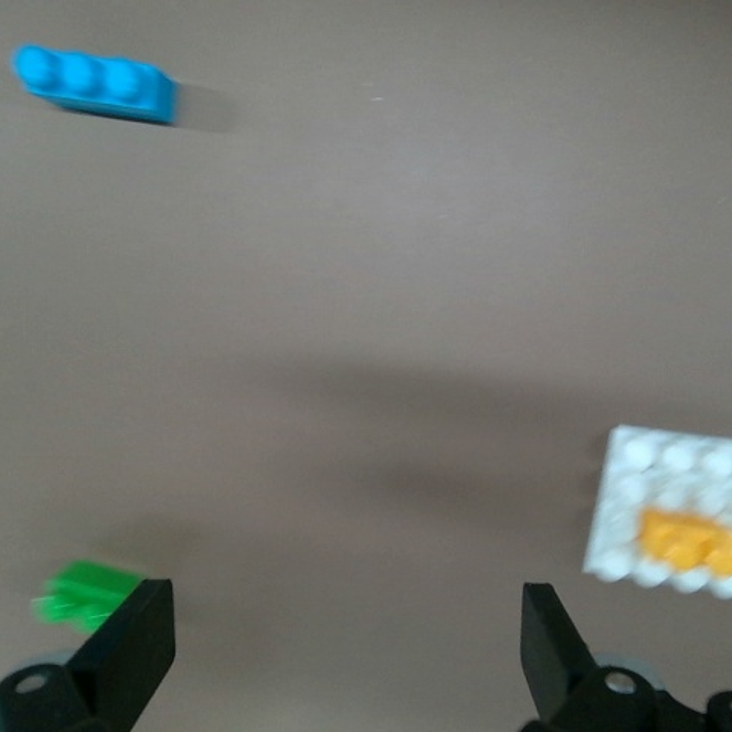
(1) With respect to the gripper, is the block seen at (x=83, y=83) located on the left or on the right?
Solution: left
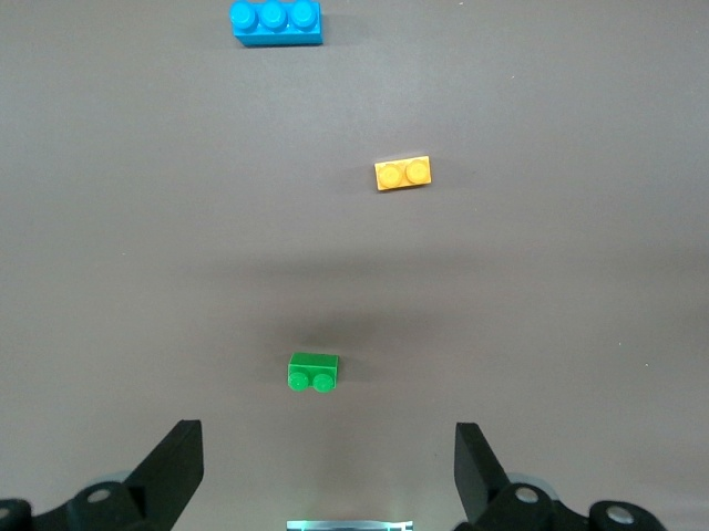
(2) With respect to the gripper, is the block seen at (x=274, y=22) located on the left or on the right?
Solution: left
